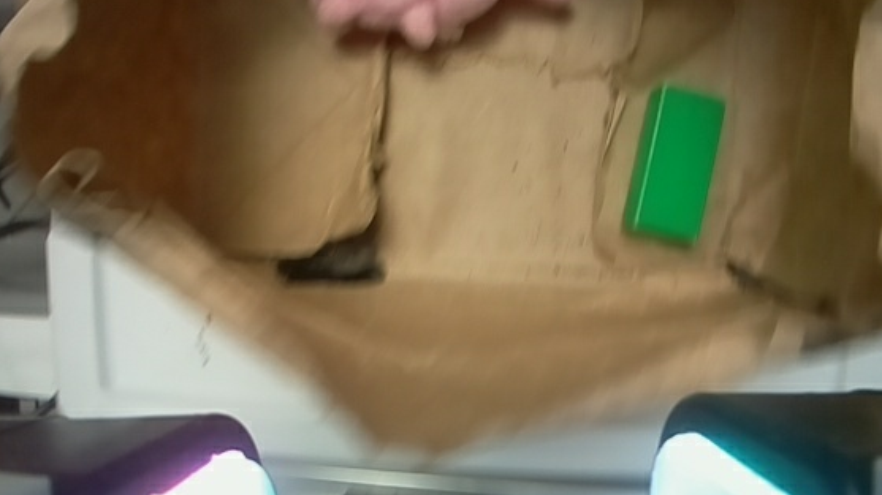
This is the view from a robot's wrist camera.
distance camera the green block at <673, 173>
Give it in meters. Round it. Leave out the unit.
0.24
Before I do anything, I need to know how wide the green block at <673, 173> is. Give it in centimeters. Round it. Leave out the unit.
3
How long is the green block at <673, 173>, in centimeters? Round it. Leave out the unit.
7
